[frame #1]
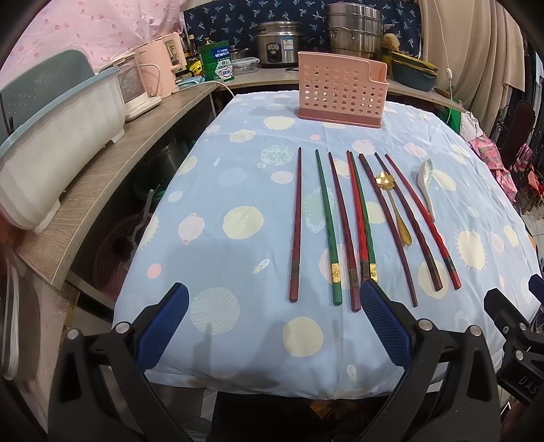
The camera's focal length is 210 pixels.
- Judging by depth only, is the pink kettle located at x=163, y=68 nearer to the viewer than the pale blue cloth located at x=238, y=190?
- Nope
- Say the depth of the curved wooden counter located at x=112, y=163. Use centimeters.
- 29.2 cm.
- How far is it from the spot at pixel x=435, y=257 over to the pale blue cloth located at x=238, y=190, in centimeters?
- 25.9 cm or so.
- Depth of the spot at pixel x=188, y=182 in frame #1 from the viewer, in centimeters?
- Close to 29.3 cm.
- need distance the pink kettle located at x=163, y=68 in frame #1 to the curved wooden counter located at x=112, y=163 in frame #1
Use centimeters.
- That's roughly 49.6 cm.
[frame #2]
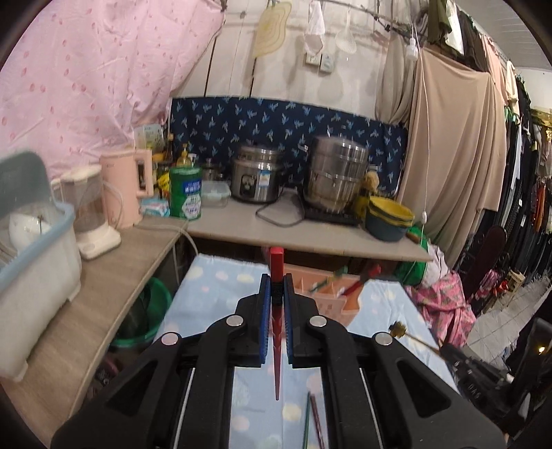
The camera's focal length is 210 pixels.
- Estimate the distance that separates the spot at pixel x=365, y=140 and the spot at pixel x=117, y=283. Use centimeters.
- 133.4 cm or so.
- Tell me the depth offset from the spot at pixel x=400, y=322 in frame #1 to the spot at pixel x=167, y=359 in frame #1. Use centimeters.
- Estimated 7.6 cm.
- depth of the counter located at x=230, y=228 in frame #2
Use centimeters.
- 76.0 cm or so.
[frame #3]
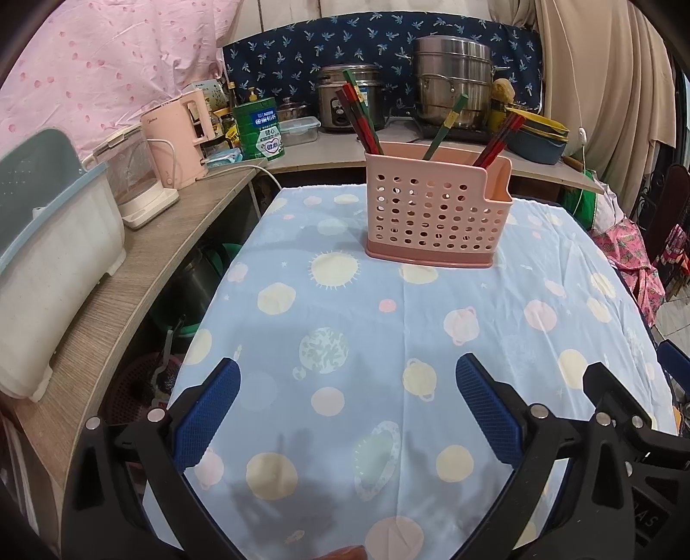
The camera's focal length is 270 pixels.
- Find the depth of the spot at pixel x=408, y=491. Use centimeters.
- 15.9 cm, roughly.
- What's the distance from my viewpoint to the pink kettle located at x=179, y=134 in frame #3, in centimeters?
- Roughly 49.0 cm.
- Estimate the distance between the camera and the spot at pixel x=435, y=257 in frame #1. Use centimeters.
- Roughly 18.2 cm.
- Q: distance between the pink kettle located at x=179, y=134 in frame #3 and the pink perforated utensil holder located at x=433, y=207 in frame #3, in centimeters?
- Approximately 61.8 cm.
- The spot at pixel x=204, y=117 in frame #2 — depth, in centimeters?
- 106.7 cm, roughly.
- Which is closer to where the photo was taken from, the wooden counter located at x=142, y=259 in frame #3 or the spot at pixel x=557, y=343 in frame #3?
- The closer one is the spot at pixel x=557, y=343 in frame #3.
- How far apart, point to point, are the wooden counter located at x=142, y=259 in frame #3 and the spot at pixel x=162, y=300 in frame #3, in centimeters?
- I get 24.0 cm.
